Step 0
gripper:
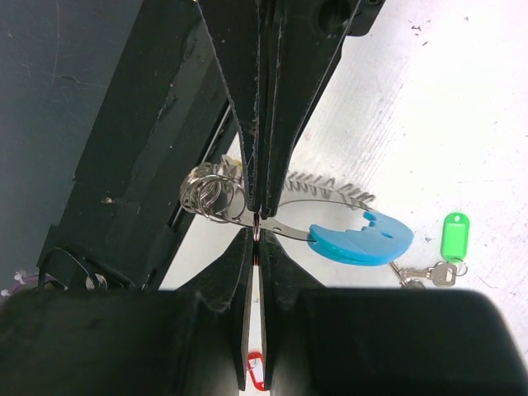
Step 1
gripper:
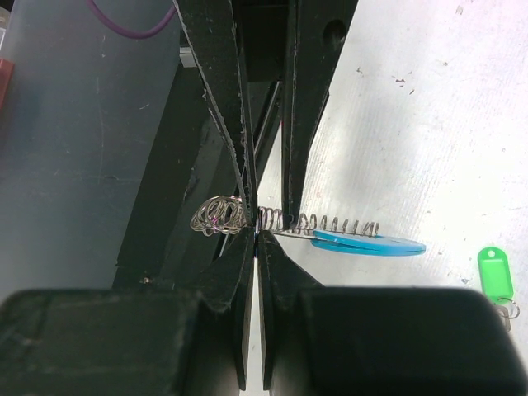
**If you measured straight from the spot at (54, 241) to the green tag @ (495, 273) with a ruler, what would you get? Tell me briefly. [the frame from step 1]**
I get 0.550m.

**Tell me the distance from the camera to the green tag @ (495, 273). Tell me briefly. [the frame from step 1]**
Estimated at 0.284m.

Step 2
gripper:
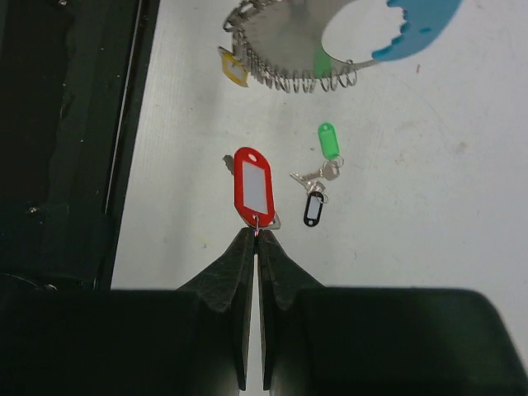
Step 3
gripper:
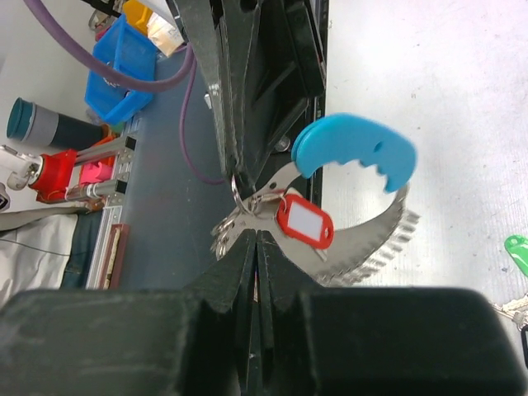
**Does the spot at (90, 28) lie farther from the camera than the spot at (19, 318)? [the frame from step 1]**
Yes

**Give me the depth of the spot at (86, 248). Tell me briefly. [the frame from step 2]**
The camera is 0.402m from the spot at (86, 248).

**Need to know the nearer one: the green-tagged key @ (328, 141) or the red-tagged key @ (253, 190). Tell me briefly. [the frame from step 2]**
the red-tagged key

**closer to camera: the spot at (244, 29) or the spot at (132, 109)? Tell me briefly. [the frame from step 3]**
The spot at (244, 29), I think.

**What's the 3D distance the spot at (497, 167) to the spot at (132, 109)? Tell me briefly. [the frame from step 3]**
I'd say 0.822m.

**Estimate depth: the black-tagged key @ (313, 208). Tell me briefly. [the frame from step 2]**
I'd estimate 0.438m.

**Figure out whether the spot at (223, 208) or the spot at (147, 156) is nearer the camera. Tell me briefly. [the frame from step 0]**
the spot at (223, 208)

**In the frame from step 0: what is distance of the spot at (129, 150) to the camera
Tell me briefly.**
Roughly 0.373m from the viewpoint.

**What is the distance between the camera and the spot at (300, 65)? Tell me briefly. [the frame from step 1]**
Roughly 0.112m.

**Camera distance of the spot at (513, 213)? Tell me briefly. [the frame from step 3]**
The camera is 0.361m from the spot at (513, 213).

